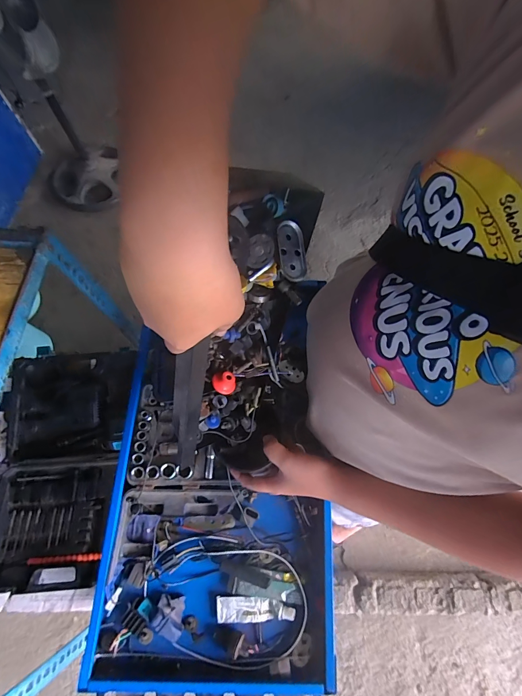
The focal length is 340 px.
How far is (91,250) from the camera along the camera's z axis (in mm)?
1553

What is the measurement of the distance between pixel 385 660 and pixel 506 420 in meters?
1.282

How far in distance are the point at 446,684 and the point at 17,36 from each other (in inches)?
92.38

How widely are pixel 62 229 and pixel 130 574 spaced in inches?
58.04

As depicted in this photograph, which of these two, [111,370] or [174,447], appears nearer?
[174,447]

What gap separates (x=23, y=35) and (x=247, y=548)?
60.62 inches

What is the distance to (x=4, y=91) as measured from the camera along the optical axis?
1.301m

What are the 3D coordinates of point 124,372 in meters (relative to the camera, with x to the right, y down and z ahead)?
(-0.388, 0.076, 0.999)

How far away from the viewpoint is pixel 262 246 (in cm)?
28.6

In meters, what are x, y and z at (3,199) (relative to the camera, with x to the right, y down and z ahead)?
(-1.048, -0.600, 1.497)

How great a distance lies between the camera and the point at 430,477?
1.036ft

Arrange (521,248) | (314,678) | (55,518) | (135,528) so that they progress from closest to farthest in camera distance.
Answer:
(521,248)
(314,678)
(135,528)
(55,518)

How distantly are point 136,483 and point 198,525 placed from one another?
12.1 centimetres

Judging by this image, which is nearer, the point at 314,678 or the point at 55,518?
the point at 314,678

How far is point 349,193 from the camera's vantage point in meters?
1.803

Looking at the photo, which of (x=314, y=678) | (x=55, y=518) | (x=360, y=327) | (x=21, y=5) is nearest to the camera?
(x=360, y=327)

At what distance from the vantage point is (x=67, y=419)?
2.975 feet

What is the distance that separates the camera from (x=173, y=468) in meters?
0.538

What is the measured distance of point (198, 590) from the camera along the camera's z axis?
0.500 m

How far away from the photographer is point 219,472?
21.85 inches

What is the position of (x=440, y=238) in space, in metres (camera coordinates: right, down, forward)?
(0.113, -0.068, 0.207)

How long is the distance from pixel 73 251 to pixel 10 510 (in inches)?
41.48

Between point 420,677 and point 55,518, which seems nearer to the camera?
point 55,518
